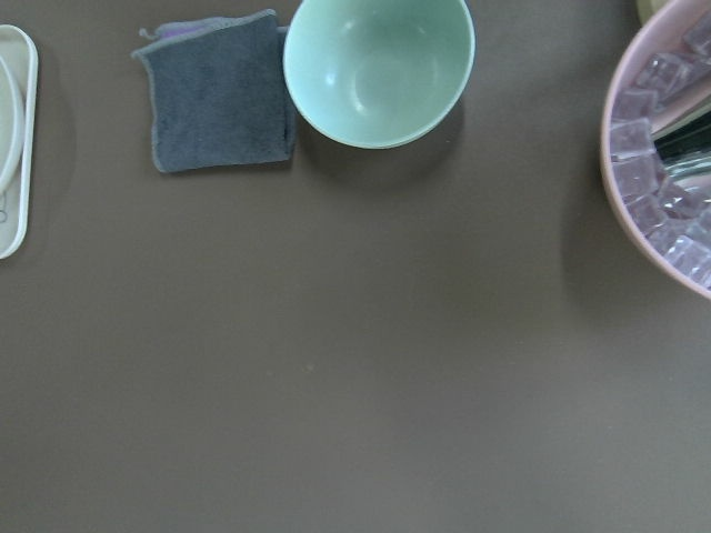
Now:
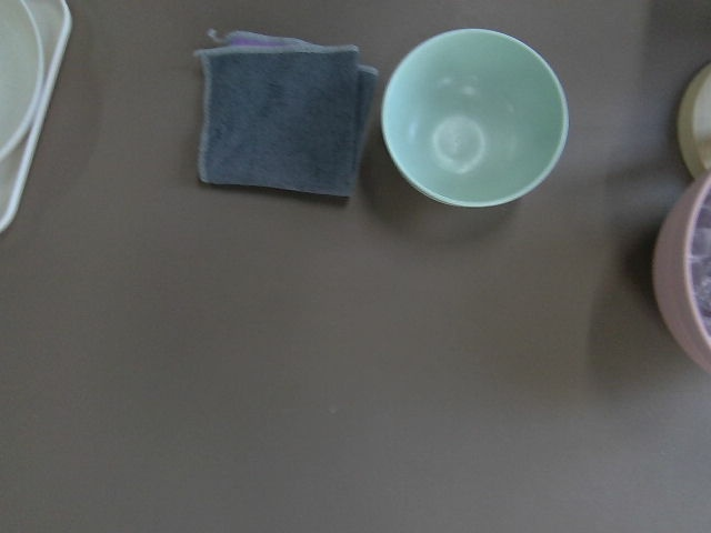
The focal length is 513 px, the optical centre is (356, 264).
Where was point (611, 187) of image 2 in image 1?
[563, 90]
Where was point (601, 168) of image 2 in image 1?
[549, 72]
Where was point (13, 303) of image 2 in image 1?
[36, 306]
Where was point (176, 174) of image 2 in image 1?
[138, 171]
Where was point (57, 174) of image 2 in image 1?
[48, 191]
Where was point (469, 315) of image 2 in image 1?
[423, 256]
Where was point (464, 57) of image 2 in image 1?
out of view
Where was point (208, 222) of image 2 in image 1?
[171, 209]
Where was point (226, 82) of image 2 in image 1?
[164, 75]
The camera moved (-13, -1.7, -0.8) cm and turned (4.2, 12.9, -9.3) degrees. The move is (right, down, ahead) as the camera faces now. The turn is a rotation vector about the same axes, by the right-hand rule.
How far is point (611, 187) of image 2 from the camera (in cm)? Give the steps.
Same point in image 1: (563, 90)
Lens distortion: small
With the camera's turn undone = (563, 90) rotated by (-4.2, -12.9, 9.3) degrees = (456, 164)
Shift in x = 456 - 611 = -155 px
Pixels from centre = 456 - 356 = 100 px
Depth = (focal length * move right - pixels from centre * move ahead) / shift = (513 * (-13) - 100 * (-0.8)) / (-155) = (-6669 - (-80)) / (-155) = -6589 / (-155) = 42.5 cm
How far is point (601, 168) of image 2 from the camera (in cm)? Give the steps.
Same point in image 1: (549, 72)
Lens distortion: small
With the camera's turn undone = (549, 72) rotated by (-4.2, -12.9, 9.3) degrees = (446, 146)
Shift in x = 446 - 601 = -155 px
Pixels from centre = 446 - 356 = 90 px
Depth = (focal length * move right - pixels from centre * move ahead) / shift = (513 * (-13) - 90 * (-0.8)) / (-155) = (-6669 - (-72)) / (-155) = -6597 / (-155) = 42.6 cm
